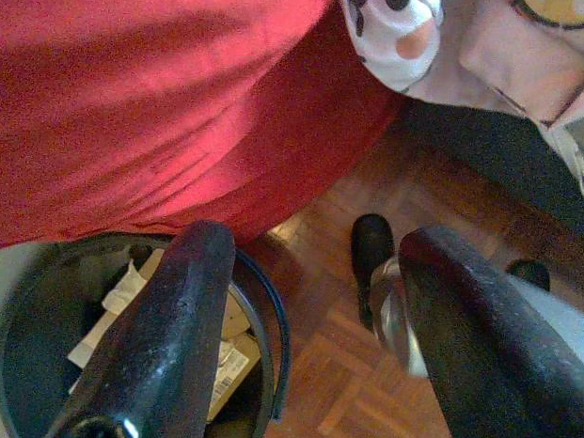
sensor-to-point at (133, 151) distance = 19.1 cm.
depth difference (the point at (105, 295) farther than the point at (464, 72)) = 25.9 cm.
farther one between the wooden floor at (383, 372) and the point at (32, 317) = The wooden floor at (383, 372).
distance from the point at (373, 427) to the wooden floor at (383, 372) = 9.5 cm.
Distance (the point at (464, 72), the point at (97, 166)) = 24.0 cm.
